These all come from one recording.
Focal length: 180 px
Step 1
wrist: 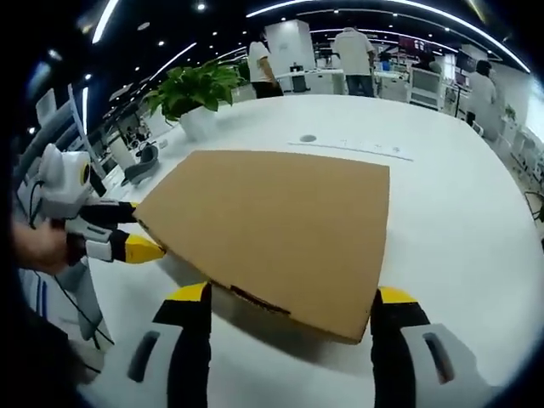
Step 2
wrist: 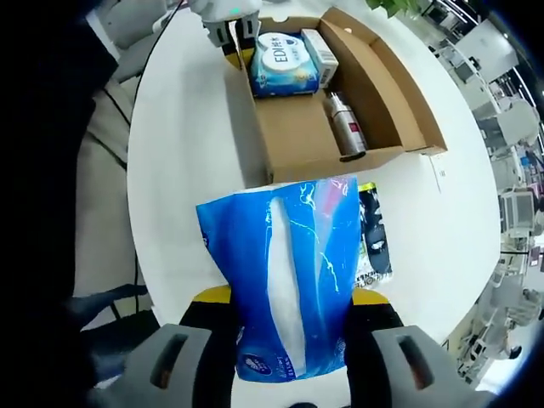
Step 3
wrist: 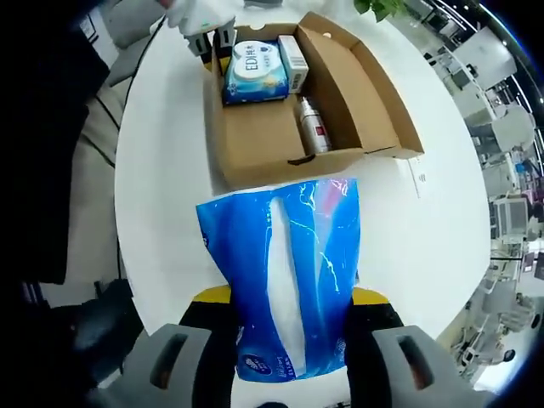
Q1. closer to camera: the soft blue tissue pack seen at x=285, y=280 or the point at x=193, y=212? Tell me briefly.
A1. The soft blue tissue pack seen at x=285, y=280.

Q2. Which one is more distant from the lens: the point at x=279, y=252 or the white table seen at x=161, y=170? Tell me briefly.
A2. My answer is the white table seen at x=161, y=170.

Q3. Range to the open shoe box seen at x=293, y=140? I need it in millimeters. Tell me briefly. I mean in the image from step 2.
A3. The open shoe box seen at x=293, y=140 sits about 240 mm away.

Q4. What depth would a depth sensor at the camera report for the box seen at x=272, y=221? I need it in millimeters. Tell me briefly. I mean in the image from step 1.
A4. It's roughly 124 mm from the lens.

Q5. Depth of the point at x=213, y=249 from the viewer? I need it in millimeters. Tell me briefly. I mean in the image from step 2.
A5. 85 mm.

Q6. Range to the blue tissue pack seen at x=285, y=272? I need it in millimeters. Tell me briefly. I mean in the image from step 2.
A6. That's 76 mm.

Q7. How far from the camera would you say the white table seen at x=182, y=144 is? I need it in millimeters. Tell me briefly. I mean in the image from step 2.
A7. Looks like 219 mm.

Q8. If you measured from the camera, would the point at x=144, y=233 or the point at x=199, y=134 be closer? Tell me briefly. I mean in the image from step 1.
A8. Should be the point at x=144, y=233.

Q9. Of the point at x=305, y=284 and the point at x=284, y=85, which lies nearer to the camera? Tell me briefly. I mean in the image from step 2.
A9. The point at x=305, y=284, it seems.

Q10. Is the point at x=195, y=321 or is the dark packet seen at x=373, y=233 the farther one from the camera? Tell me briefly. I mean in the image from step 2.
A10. The dark packet seen at x=373, y=233 is farther.

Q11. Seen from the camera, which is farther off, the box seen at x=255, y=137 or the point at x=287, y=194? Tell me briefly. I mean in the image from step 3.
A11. Farther: the box seen at x=255, y=137

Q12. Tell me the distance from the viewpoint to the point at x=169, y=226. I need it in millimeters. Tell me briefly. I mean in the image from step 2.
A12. Close to 207 mm.

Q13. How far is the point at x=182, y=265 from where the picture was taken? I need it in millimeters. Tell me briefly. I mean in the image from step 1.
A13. The point at x=182, y=265 sits about 224 mm away.

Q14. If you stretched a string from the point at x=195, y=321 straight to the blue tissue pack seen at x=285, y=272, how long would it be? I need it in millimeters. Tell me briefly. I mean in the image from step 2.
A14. My estimate is 51 mm.

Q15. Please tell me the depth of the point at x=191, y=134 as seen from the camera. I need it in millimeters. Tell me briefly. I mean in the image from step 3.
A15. Roughly 237 mm.

